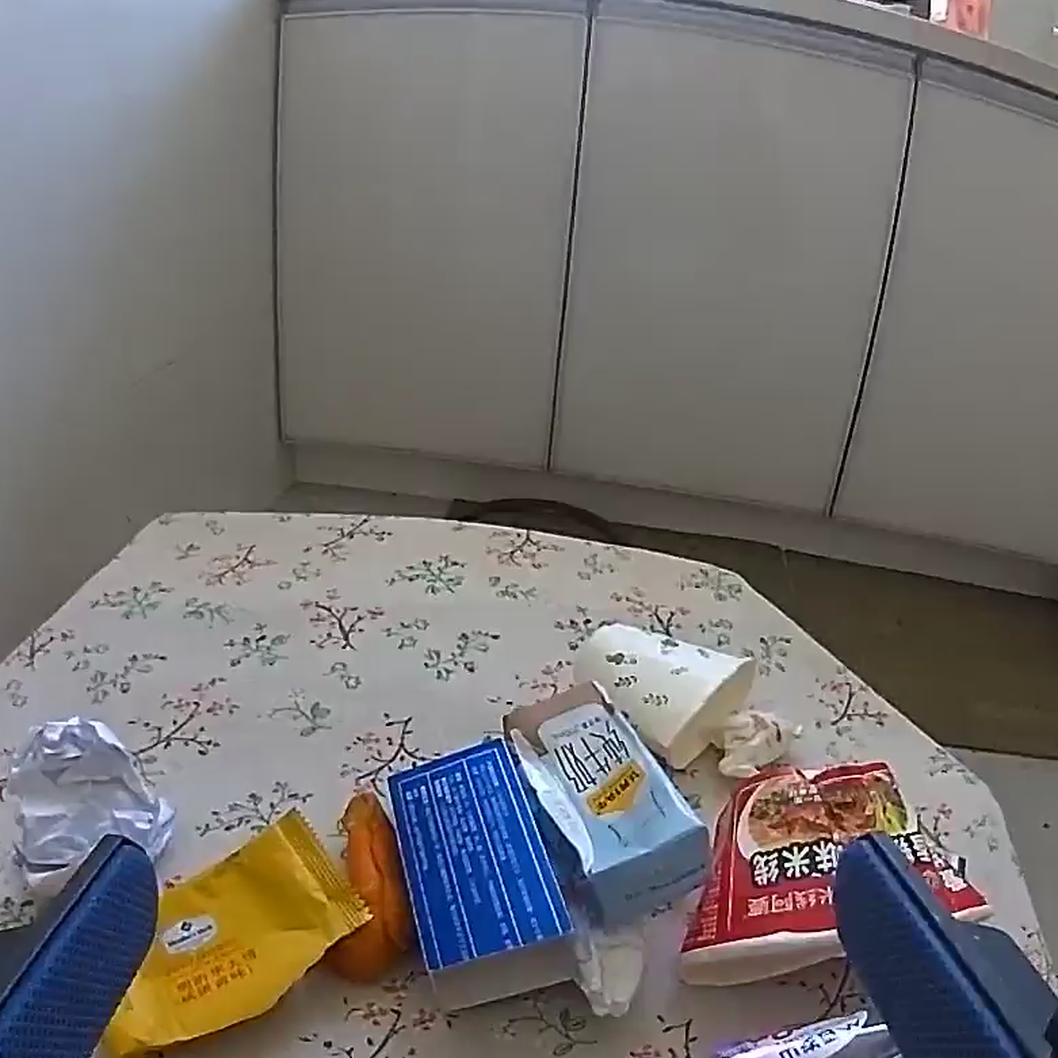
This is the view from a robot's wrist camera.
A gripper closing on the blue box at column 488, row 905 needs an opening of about 5.5 cm.
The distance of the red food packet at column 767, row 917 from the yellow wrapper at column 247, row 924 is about 20.6 cm.
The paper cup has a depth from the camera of 42.6 cm.
